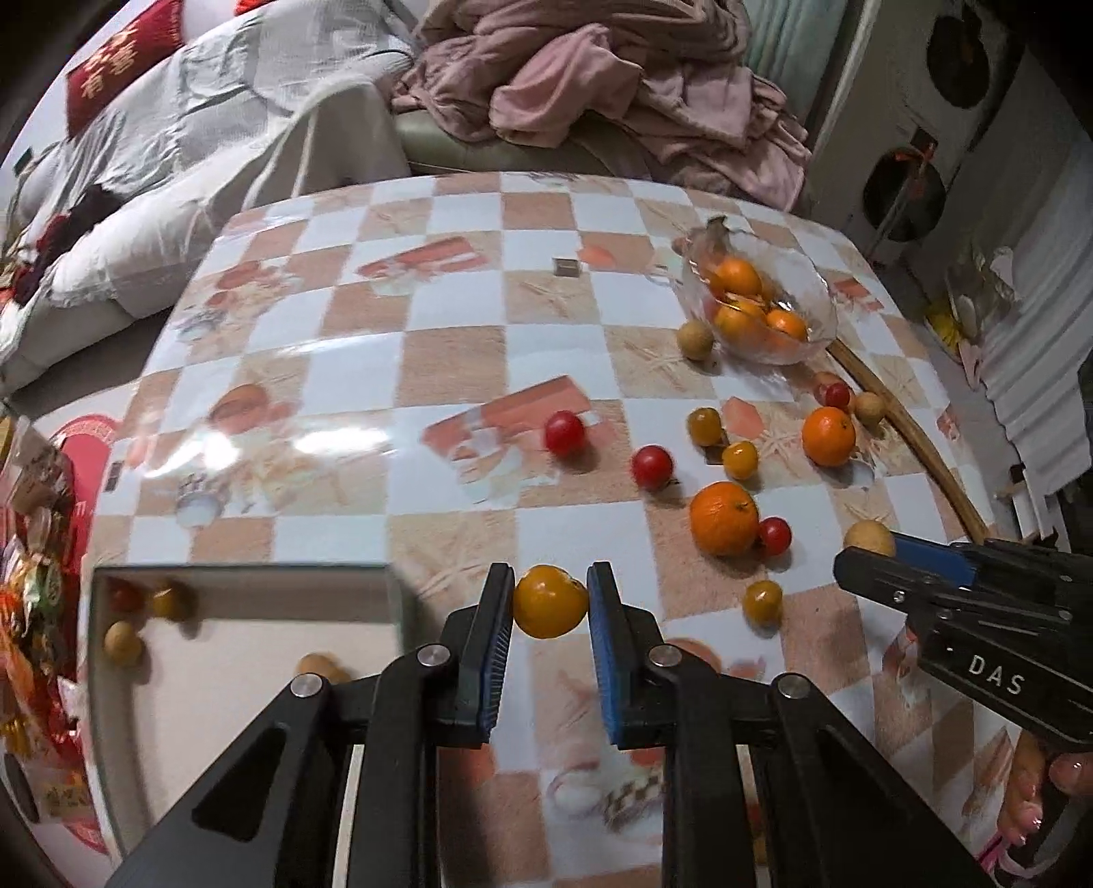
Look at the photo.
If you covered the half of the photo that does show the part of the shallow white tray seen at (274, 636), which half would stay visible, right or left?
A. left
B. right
B
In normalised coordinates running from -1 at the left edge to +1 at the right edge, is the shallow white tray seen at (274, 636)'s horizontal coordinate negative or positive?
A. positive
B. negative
B
